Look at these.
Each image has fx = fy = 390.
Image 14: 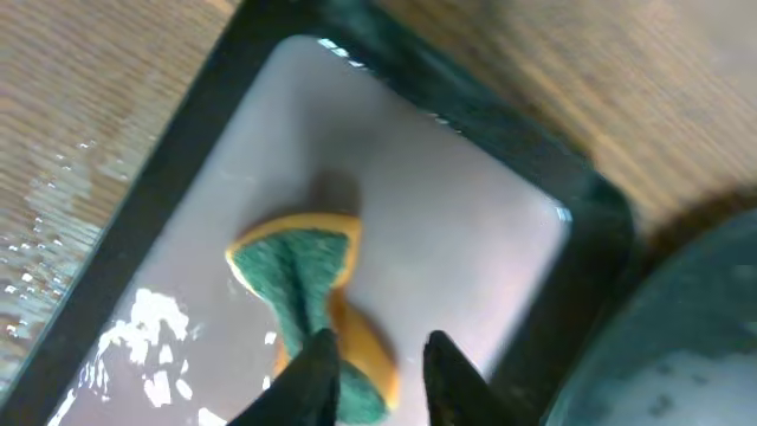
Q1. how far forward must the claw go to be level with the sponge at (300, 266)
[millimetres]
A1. 64 millimetres

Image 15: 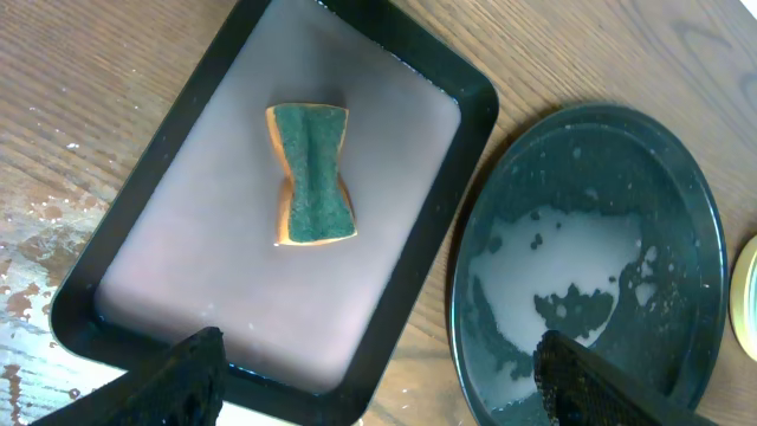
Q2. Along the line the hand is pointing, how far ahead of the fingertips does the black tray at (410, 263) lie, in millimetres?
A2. 170 millimetres

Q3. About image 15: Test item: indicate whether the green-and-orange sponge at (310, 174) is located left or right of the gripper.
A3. Left

